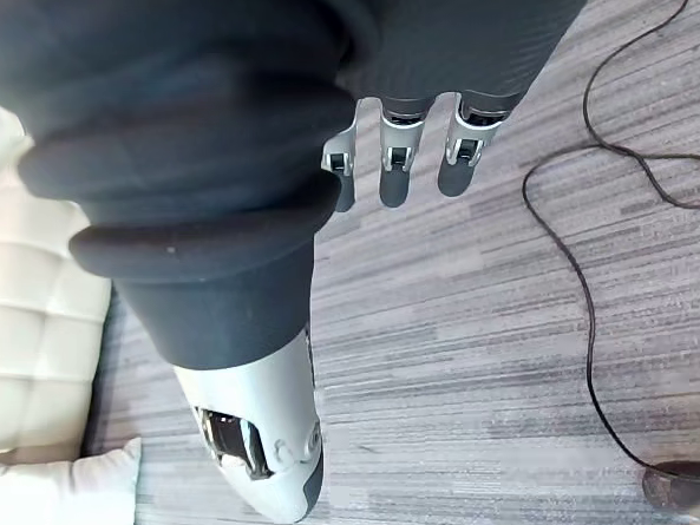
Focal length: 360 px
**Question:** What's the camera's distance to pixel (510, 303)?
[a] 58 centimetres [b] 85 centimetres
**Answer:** a

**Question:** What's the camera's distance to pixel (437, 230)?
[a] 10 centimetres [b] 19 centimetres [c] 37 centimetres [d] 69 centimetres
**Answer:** d

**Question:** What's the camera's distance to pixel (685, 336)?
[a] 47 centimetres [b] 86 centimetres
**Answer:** a

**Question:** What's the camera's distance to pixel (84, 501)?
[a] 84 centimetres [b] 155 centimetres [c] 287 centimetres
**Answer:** a

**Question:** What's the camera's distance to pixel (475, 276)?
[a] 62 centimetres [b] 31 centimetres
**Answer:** a

